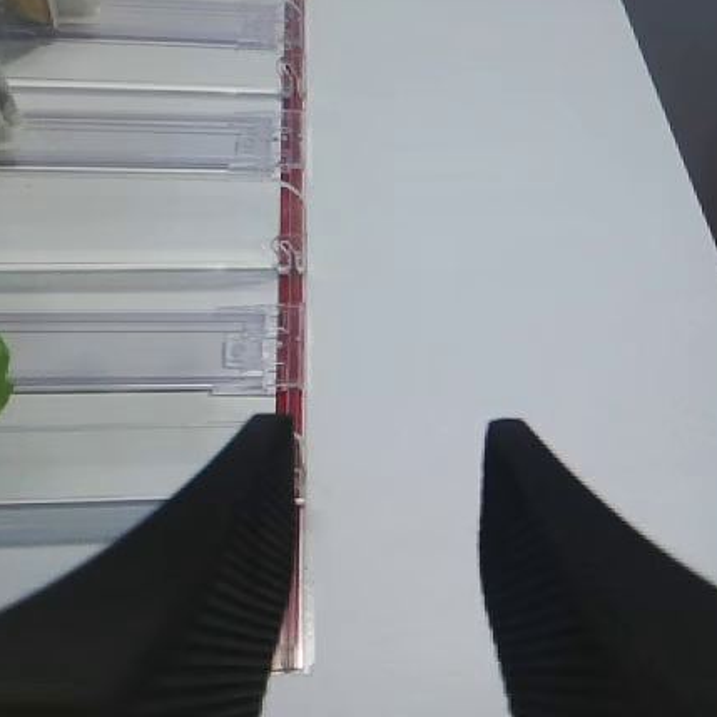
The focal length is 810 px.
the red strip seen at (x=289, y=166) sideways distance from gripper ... left 5.1cm
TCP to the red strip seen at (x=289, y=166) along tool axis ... 28.5cm
